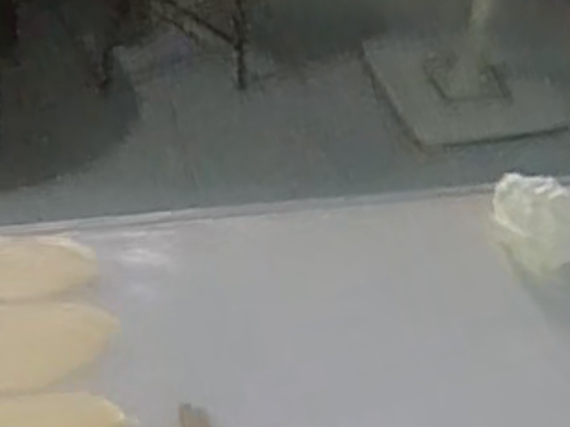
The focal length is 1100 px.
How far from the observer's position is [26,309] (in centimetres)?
78.2

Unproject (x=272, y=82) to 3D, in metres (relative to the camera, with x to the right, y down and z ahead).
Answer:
(-0.030, -0.299, 2.510)

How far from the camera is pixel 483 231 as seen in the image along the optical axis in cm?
88.9

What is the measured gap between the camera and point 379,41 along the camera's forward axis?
2490 mm

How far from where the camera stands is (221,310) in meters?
0.797

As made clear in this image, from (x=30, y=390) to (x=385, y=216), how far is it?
32.3 centimetres

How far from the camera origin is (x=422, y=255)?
2.834 ft

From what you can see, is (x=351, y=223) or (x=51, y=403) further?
(x=351, y=223)

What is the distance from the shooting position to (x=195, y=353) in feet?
2.519

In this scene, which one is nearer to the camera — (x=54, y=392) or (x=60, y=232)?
(x=54, y=392)

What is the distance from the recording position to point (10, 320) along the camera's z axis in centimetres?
77.2

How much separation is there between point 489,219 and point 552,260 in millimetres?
58

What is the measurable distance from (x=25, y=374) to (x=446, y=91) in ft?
6.110

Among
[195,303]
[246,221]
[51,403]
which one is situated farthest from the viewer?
[246,221]

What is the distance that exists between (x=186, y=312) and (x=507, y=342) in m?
0.235

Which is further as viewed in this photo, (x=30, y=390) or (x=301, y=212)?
(x=301, y=212)

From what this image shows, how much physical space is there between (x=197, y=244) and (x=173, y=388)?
0.139 metres

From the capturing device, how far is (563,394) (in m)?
0.789

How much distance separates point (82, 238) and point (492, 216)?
1.074ft

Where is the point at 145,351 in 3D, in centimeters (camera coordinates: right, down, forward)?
(-9.6, 9.5, 76.3)

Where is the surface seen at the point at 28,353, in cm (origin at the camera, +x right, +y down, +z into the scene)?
(-17.4, 9.5, 75.1)

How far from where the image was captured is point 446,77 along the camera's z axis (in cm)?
246.7

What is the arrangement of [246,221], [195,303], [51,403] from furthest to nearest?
[246,221] → [195,303] → [51,403]
